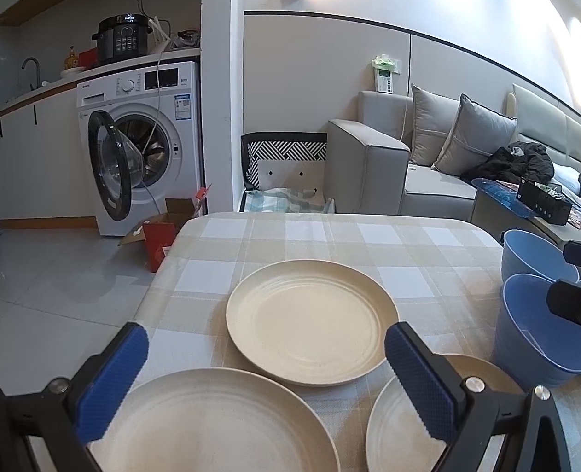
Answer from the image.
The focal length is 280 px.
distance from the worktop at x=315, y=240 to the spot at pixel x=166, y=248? 0.738 m
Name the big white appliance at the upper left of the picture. It is a front-loading washing machine with its door open.
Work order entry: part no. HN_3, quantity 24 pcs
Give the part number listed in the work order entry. HN_3
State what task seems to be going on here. The gripper seems to be about to handle the tableware on the table, perhaps to sort or stack it.
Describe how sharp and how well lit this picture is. The picture is fairly sharp and brightly lit, with a strong glare on the wall at the upper right.
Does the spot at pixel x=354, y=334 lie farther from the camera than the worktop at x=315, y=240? no
